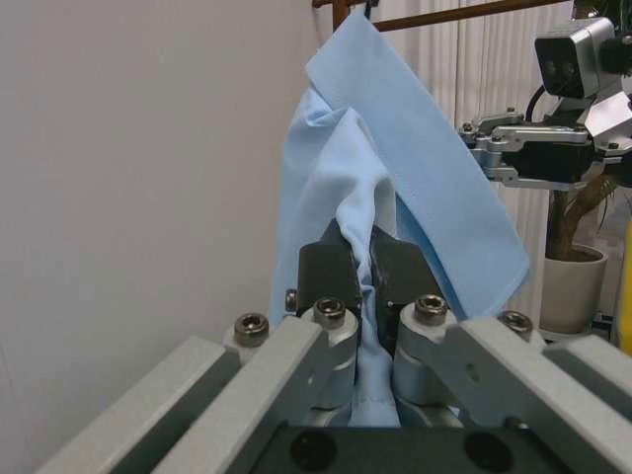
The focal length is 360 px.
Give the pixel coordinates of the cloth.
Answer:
(414,177)

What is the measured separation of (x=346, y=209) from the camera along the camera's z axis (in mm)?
166

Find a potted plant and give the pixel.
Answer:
(572,266)
